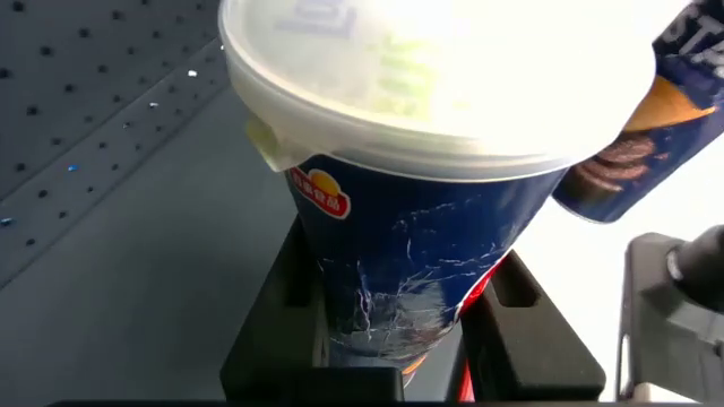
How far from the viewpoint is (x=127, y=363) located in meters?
0.22

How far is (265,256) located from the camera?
10.69 inches

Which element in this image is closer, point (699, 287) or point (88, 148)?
point (88, 148)

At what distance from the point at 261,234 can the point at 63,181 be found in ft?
0.45

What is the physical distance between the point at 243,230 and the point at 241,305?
6.1 centimetres

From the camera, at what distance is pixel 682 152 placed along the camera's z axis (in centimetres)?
21.8

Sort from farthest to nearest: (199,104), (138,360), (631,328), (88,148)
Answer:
(631,328), (199,104), (88,148), (138,360)

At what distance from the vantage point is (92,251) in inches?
10.20

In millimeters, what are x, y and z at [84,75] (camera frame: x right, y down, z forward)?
(-180, -90, 241)

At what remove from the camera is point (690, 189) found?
0.57 metres

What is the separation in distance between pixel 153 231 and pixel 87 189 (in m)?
0.06

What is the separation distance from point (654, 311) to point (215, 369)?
1.526 ft

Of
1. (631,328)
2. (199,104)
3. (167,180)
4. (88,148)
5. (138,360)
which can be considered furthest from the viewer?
(631,328)

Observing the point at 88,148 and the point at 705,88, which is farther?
the point at 88,148

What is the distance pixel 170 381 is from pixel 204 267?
7.4cm

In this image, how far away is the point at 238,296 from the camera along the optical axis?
25.2 centimetres

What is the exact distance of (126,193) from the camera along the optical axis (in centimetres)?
29.1

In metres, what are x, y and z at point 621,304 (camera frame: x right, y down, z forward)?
(0.314, 0.111, 0.444)

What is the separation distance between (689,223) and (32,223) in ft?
2.44

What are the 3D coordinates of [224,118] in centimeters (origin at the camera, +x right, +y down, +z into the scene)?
(-13.0, -9.0, 35.6)

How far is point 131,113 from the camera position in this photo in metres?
0.29

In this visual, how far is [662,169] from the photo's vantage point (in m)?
0.23

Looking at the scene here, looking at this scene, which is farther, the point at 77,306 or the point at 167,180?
the point at 167,180
